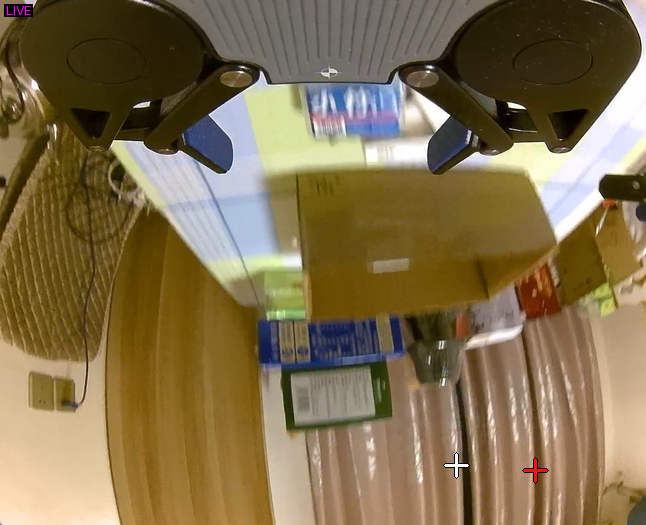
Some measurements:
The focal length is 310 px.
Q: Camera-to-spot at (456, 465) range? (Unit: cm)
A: 129.6 centimetres
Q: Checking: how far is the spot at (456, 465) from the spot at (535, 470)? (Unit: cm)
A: 55.1 centimetres
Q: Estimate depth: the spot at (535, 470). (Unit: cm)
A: 121.4 centimetres
